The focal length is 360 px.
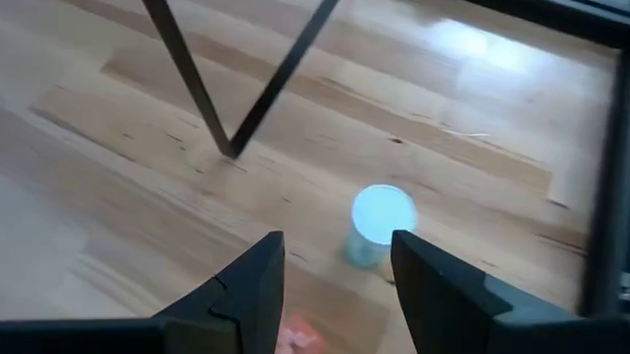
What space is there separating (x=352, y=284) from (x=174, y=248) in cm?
10.2

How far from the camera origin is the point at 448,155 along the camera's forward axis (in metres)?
0.23

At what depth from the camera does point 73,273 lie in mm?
190

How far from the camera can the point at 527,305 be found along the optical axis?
6.1 cm

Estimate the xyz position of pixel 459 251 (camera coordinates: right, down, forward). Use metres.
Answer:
(0.083, 0.043, 0.201)

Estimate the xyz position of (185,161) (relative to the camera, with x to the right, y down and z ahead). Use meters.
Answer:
(-0.081, -0.010, 0.220)

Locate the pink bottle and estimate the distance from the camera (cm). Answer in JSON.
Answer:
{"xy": [298, 342], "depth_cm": 17.9}

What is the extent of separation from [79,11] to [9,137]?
0.376 ft

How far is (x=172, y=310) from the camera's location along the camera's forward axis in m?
0.06

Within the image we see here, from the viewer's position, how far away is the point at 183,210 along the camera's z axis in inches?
8.15

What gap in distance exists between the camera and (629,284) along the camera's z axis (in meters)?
0.17

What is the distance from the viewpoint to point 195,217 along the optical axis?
0.673 ft

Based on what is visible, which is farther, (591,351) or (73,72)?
(73,72)

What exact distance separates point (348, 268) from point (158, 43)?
0.21 m

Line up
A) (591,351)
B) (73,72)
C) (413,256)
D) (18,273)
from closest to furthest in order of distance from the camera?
(591,351)
(413,256)
(18,273)
(73,72)

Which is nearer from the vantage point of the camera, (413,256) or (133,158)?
(413,256)

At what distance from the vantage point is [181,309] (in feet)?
0.20

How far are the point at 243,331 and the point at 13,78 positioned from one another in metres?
0.29
